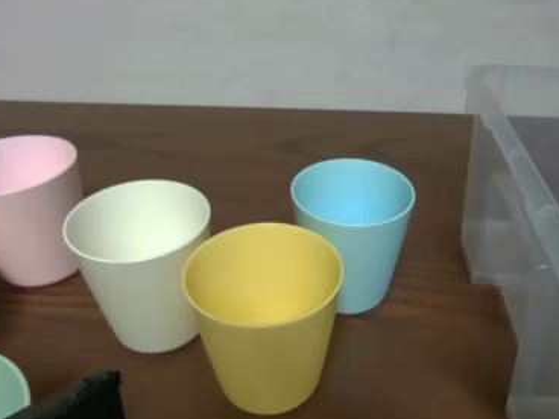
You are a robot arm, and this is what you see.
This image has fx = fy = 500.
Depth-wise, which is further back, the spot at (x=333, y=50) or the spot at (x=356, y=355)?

the spot at (x=333, y=50)

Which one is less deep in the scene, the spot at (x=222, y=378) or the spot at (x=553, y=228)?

the spot at (x=553, y=228)

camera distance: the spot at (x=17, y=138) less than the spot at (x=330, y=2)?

yes

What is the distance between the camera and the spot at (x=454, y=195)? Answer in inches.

about 17.6 in

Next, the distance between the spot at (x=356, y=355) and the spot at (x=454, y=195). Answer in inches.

about 8.4 in

